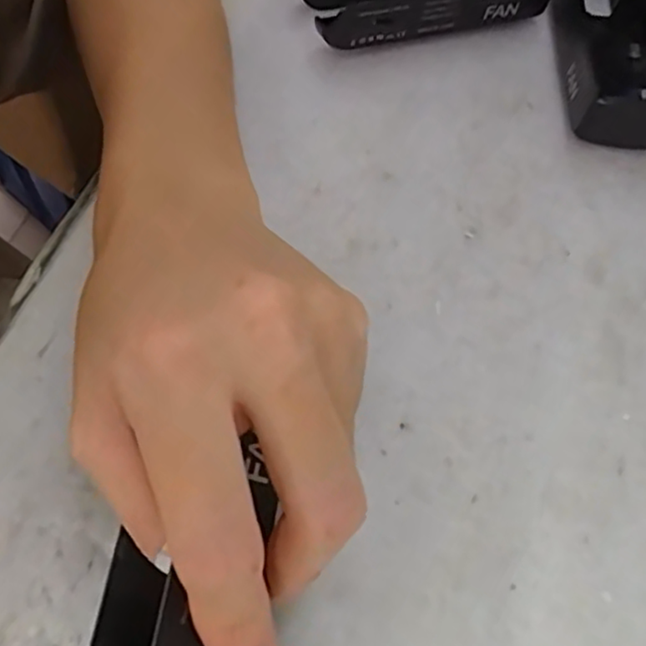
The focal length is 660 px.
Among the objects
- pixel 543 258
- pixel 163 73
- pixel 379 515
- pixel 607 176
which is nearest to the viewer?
pixel 379 515

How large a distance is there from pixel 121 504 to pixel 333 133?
171 mm

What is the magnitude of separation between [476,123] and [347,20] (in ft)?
0.228

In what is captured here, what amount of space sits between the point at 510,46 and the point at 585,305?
0.137 metres

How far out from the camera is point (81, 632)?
177mm

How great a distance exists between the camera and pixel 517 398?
0.217 m

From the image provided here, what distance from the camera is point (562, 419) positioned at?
8.48 inches

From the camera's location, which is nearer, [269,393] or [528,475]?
[269,393]

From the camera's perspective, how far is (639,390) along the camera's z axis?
0.224m

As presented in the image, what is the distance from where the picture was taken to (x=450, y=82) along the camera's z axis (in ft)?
0.933

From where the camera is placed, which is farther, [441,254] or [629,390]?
[441,254]

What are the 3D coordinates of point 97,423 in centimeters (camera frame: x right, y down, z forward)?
(-5.2, 2.3, 15.2)

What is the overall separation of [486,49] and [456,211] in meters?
0.094

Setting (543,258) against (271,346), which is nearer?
(271,346)

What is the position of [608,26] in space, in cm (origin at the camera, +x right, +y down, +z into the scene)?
(13.3, -13.8, 30.4)

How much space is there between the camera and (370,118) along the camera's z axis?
268mm

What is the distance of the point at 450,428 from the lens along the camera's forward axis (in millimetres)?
211

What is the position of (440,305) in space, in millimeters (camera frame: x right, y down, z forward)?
(42, -6, 234)

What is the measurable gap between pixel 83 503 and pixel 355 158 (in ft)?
0.524

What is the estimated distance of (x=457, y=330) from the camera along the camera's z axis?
9.00 inches

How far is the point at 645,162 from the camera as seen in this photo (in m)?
0.270

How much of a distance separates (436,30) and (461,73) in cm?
2.3

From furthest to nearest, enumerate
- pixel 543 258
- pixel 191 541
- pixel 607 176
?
pixel 607 176, pixel 543 258, pixel 191 541
